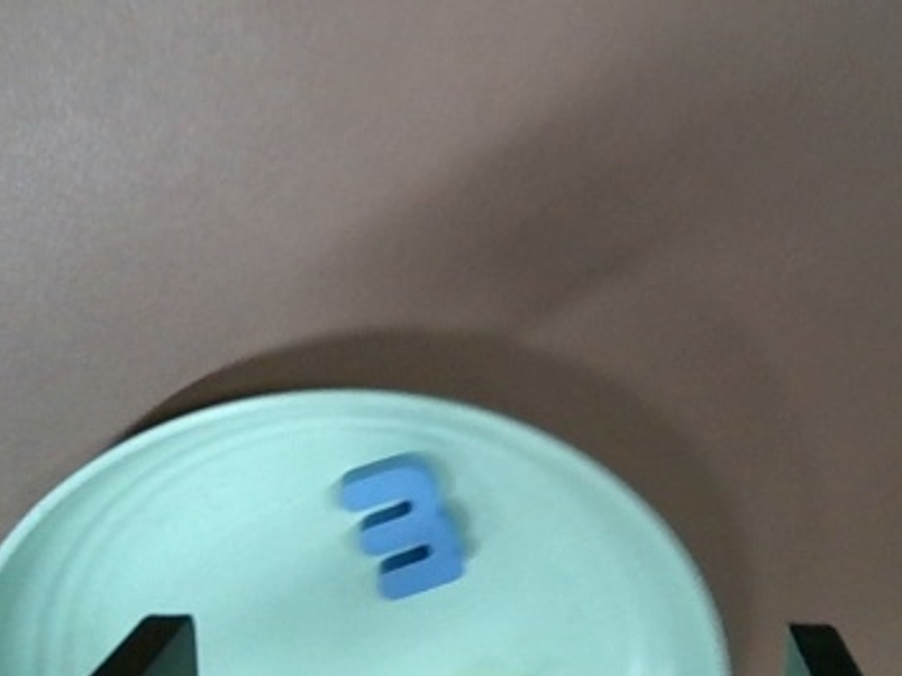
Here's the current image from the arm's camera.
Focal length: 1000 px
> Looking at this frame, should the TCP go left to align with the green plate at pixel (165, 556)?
Yes.
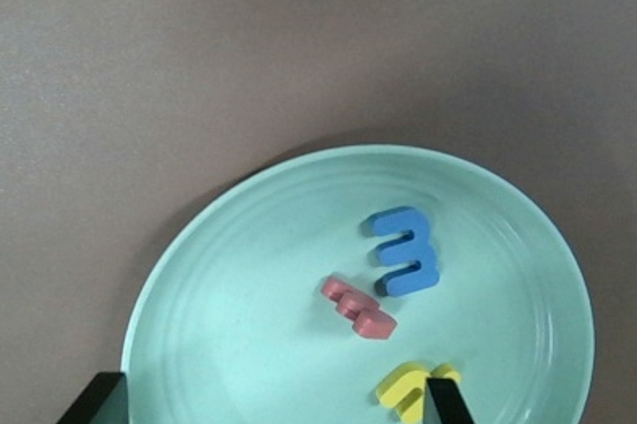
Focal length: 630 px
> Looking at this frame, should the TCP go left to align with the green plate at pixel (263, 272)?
Yes.
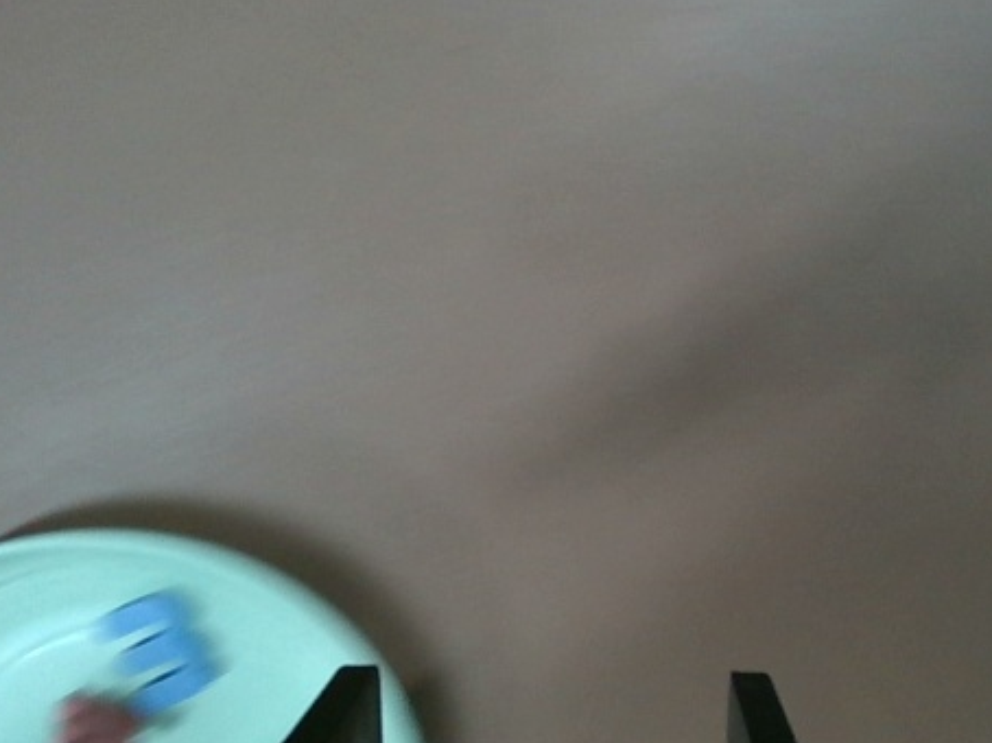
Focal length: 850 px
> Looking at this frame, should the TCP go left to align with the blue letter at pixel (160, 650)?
Yes.
